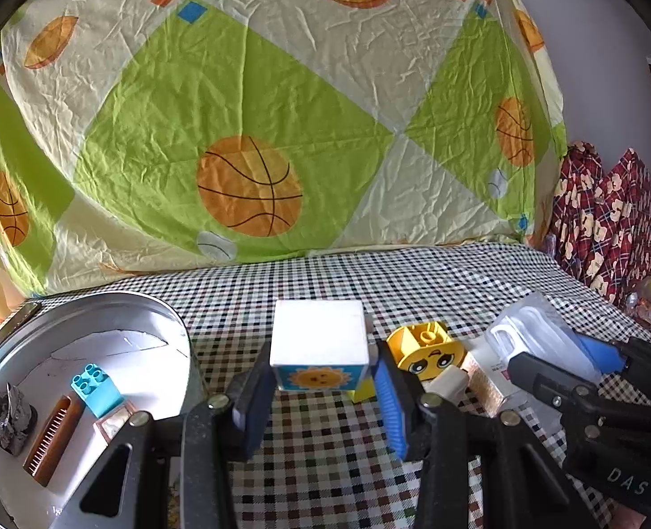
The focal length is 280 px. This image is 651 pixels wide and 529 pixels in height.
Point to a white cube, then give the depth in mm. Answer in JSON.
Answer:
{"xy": [317, 332], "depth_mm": 107}

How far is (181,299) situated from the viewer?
341 mm

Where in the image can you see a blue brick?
[95, 387]

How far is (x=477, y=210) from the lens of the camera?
0.486 meters

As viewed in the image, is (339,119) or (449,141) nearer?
(339,119)

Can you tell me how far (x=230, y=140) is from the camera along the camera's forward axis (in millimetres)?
340

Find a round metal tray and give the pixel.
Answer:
(2,376)

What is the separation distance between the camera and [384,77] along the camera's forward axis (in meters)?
0.355

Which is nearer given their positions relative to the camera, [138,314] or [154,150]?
[138,314]

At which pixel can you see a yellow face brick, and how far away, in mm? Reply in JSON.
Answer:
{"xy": [424, 345], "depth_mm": 201}

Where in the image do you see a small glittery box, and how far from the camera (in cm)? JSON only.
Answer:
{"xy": [488, 376], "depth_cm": 17.3}

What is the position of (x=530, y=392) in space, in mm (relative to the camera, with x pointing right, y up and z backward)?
(102, -61, -96)

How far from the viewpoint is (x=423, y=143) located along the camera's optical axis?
413 millimetres

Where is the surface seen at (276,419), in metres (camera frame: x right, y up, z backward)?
(-0.036, -0.114, -0.176)

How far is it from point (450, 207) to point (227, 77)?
437mm

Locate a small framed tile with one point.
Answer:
(114,424)

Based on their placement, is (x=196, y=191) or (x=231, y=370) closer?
(x=231, y=370)

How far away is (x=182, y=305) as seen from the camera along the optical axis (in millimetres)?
326

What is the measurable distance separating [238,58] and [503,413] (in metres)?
0.449

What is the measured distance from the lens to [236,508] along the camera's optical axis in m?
0.107

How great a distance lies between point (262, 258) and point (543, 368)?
41.6 centimetres

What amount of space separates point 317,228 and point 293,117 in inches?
7.03

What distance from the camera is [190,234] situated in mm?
394
